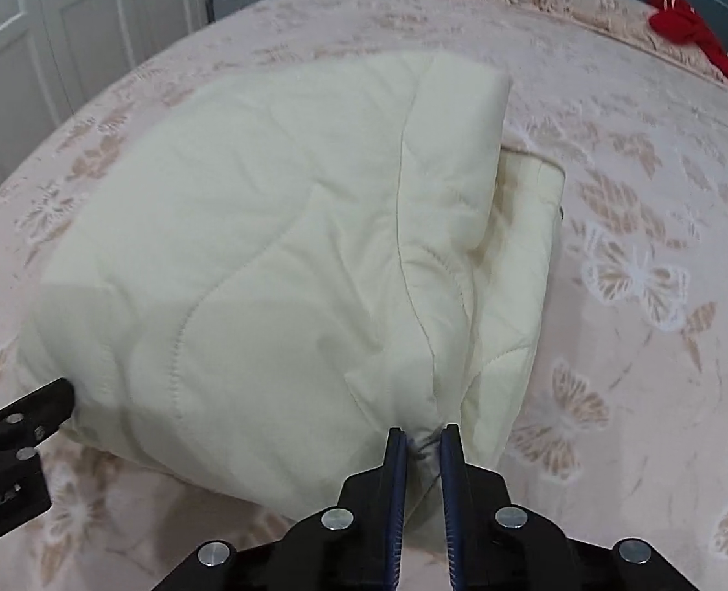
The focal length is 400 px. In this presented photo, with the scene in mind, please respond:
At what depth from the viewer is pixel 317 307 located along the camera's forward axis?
4.94 inches

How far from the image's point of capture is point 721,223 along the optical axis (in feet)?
1.08

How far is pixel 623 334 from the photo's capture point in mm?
241

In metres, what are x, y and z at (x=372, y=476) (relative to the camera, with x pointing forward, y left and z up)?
(0.089, -0.001, -0.043)

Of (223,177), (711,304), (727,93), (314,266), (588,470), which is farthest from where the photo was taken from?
(727,93)

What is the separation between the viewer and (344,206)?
0.475 feet

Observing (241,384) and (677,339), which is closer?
(241,384)

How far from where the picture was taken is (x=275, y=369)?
0.397 feet

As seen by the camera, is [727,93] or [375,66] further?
[727,93]

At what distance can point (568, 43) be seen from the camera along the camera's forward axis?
73.1 cm

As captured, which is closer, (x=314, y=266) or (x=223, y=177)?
(x=314, y=266)

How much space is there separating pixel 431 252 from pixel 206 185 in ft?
0.32

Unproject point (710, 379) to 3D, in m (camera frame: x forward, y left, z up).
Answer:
(0.213, -0.257, -0.056)

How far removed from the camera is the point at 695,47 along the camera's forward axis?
821 millimetres

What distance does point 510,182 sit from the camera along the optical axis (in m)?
0.22

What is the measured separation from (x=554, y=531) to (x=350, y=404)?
0.232 ft

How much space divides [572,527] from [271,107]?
0.884 feet

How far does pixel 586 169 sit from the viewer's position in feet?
1.21

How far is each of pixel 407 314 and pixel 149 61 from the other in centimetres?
90.1

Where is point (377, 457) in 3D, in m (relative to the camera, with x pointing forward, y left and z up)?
(0.111, -0.003, -0.047)

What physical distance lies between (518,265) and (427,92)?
98mm

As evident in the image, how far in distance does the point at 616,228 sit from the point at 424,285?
28.4cm

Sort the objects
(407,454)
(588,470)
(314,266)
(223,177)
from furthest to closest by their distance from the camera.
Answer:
(588,470), (223,177), (314,266), (407,454)
